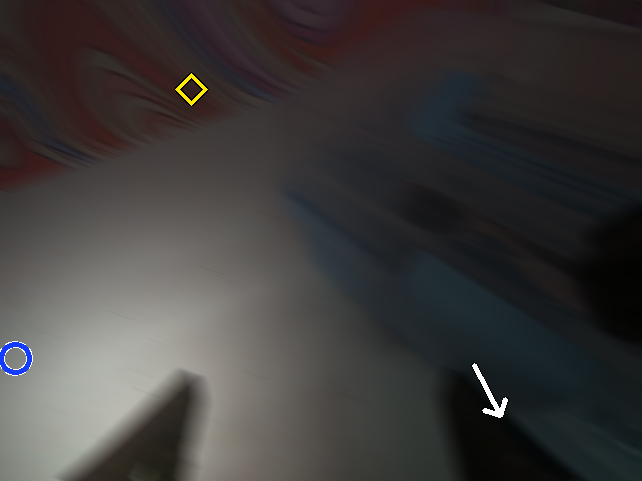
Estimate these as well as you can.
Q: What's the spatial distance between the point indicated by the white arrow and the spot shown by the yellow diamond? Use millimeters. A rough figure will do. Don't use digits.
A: Four hundred seventy-nine millimetres
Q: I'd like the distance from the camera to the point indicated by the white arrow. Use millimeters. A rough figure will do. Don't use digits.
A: Seventy-four millimetres
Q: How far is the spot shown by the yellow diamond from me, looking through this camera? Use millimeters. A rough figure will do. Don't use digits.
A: Three hundred ninety-eight millimetres
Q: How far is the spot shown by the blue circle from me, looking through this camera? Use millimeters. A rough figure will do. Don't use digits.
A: Two hundred seventeen millimetres
